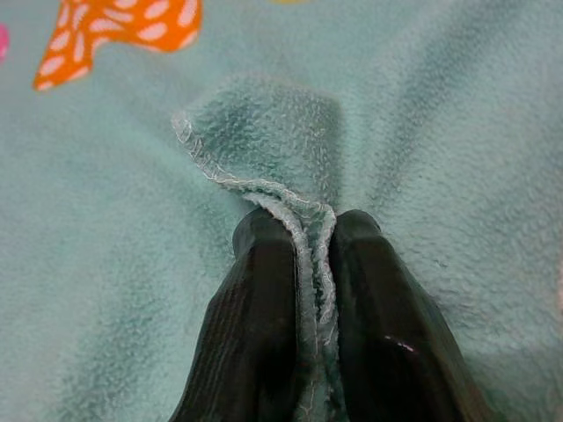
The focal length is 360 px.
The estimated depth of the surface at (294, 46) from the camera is 5 inches.
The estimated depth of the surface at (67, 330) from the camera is 4 inches.
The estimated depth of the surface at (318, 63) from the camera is 5 inches.
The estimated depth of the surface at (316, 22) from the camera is 5 inches.
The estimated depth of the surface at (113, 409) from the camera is 3 inches.
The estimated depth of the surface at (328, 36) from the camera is 5 inches.
